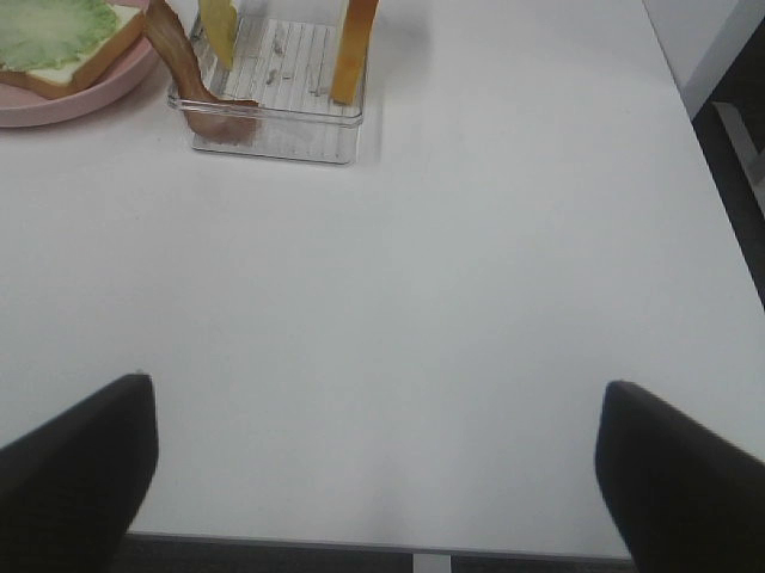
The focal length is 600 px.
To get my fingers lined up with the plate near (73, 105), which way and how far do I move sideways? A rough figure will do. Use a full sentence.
The lateral move that lines the hand up with the plate near (73, 105) is 21 centimetres left.
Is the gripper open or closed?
It's open.
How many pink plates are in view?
Just one.
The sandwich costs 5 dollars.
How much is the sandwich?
5 dollars
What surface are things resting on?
They are resting on a plain, glossy white tabletop.
